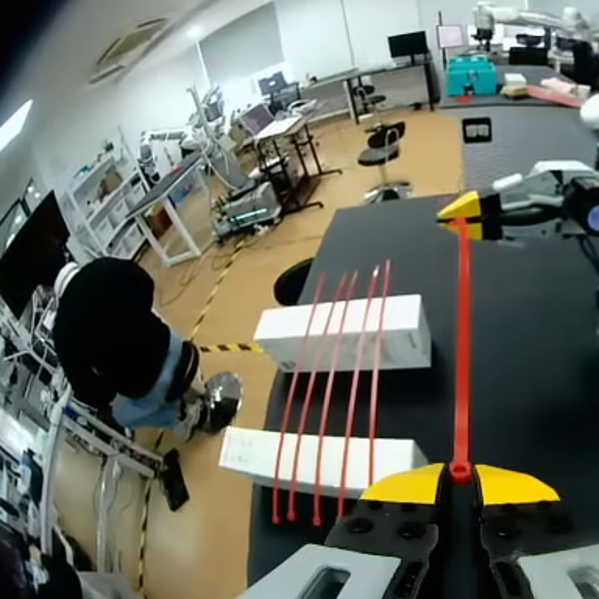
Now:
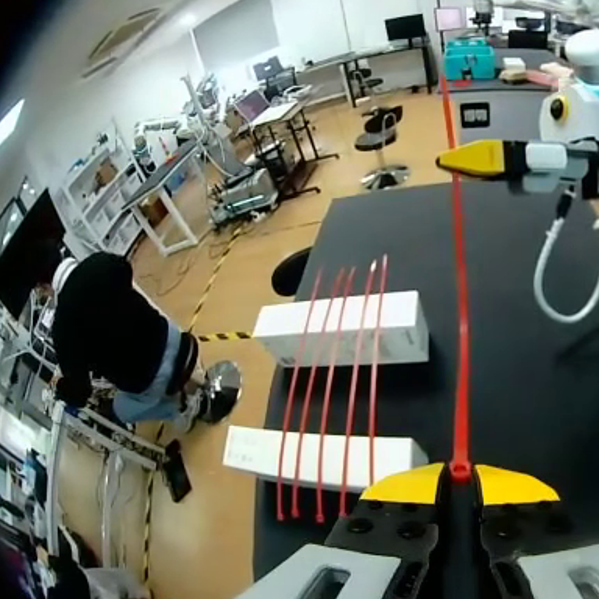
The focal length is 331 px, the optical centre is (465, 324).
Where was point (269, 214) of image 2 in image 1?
[272, 228]
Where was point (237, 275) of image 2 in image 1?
[240, 287]
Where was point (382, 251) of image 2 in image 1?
[385, 257]
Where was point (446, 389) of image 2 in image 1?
[448, 393]
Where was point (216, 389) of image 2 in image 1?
[216, 399]
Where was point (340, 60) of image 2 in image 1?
[344, 76]
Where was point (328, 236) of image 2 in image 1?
[331, 244]
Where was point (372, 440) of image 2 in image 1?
[371, 442]
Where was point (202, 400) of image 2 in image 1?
[201, 409]
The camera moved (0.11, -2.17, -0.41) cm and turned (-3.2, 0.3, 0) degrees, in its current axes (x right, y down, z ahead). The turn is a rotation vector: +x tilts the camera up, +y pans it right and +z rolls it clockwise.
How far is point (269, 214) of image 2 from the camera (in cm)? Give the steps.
Match in image 1: (272, 228)
Lens distortion: too large to triangulate
Estimated depth ~ 226.2 cm
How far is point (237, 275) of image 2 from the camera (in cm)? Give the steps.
Match in image 1: (240, 287)
Lens distortion: too large to triangulate
Estimated depth ~ 189.5 cm
